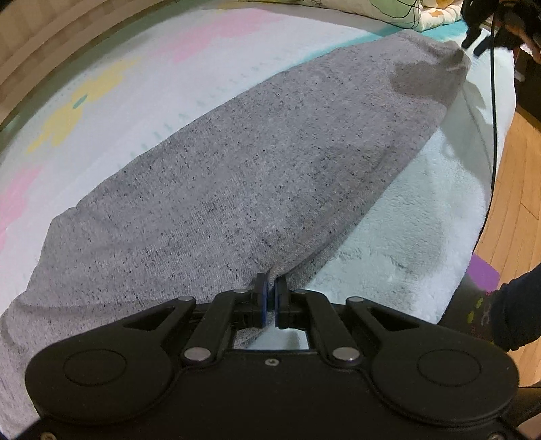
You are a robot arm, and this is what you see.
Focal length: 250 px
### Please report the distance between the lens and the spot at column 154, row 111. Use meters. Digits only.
0.294

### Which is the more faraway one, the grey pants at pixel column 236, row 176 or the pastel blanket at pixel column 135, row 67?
pastel blanket

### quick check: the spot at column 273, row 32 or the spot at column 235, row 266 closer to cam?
spot at column 235, row 266

